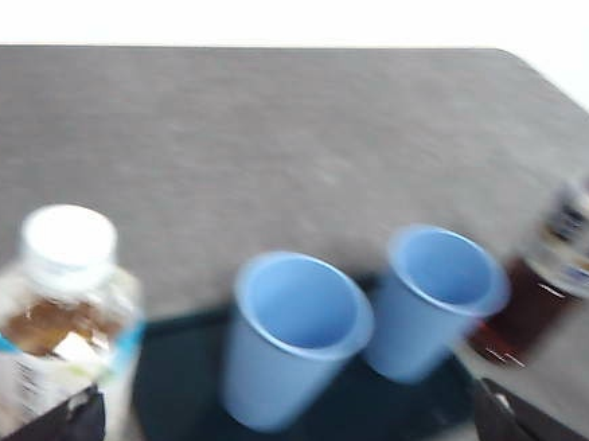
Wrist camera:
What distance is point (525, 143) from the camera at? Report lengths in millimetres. 845 millimetres.
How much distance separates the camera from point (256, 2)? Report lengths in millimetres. About 801 millimetres.
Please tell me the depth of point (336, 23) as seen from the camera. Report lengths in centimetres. About 88.6 centimetres.
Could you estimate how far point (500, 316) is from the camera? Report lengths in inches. It's roughly 20.1 inches from the lens.
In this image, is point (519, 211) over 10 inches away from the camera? Yes
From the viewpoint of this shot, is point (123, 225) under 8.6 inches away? No
